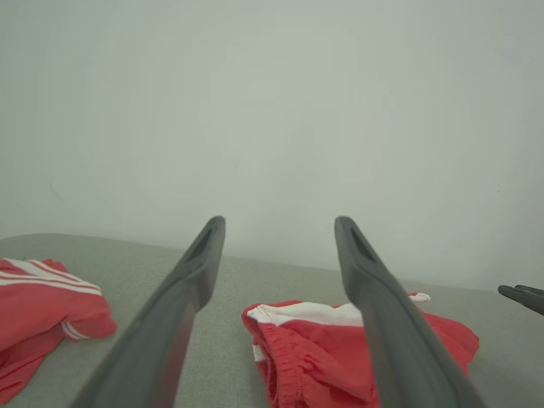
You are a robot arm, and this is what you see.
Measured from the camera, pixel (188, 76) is 47cm away.
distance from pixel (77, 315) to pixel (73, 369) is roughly 5cm
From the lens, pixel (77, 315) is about 23cm away.
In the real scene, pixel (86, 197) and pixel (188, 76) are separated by 29cm, point to point.
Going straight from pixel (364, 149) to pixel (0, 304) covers 57cm.
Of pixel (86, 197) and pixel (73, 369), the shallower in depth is pixel (73, 369).
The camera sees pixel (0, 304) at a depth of 22cm.
